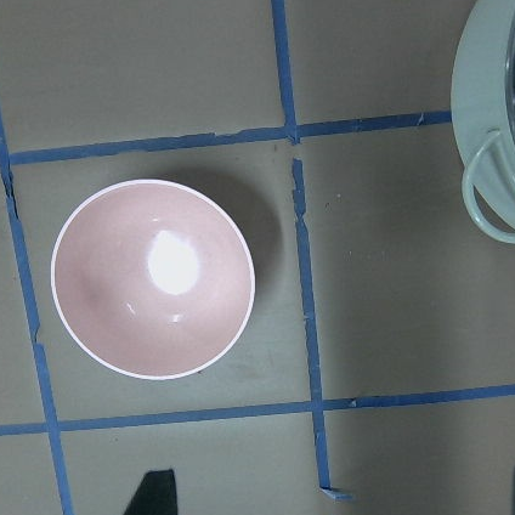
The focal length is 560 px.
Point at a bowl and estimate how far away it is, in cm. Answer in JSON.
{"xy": [154, 281], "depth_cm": 47.4}
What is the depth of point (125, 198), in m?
0.42
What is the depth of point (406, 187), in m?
0.46
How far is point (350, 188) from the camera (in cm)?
46.3
